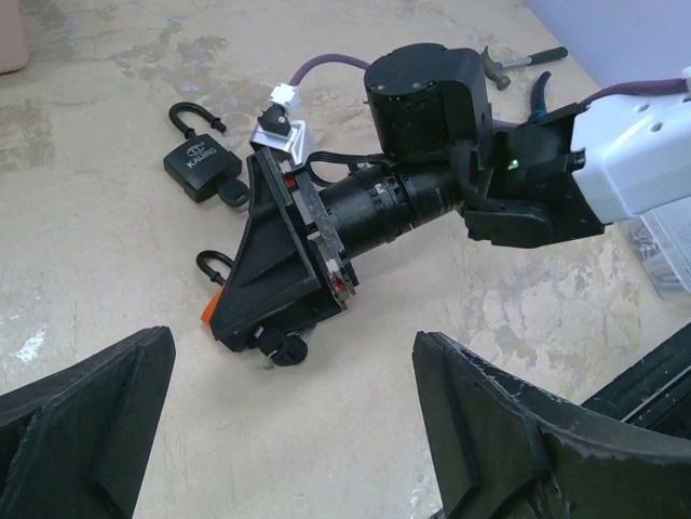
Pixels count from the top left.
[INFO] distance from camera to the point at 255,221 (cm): 30.7
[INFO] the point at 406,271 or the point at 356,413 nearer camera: point at 356,413
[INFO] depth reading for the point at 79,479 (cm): 8.6
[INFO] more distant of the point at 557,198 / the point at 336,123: point at 336,123
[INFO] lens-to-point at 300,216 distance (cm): 29.7
